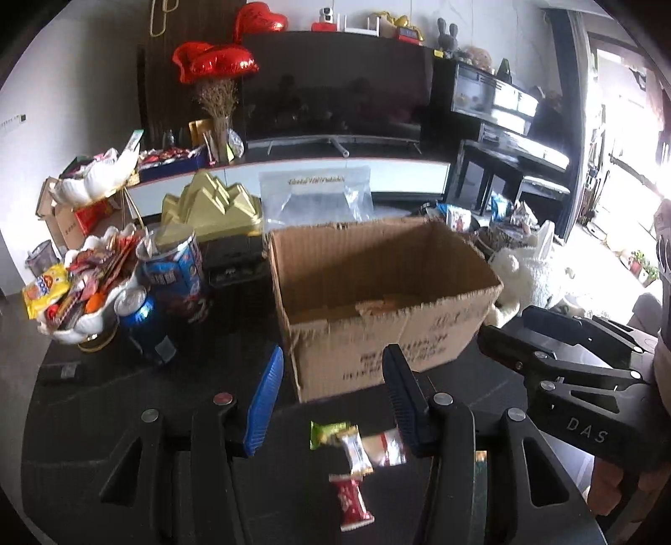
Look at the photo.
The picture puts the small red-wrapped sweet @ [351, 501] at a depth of 7 inches.
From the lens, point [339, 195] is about 18 inches away.
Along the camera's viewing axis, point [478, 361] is 13 inches out.
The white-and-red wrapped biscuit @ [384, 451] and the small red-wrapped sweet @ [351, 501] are 3 inches apart.
